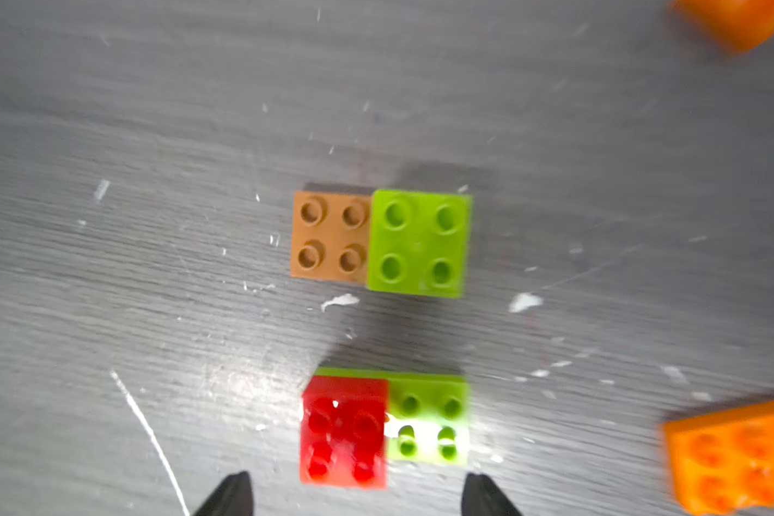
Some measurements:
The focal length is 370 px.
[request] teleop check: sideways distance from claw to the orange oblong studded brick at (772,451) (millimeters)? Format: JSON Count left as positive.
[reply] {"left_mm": -146}
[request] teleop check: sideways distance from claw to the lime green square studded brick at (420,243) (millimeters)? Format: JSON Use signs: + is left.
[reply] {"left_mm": -15}
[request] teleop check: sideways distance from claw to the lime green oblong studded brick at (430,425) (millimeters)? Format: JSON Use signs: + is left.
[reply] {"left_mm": -22}
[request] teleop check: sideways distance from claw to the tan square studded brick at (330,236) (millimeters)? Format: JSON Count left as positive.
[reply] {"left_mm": 16}
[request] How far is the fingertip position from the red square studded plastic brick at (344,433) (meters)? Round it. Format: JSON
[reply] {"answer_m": 0.04}
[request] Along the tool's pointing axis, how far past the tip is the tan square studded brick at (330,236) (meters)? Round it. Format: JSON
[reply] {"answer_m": 0.07}
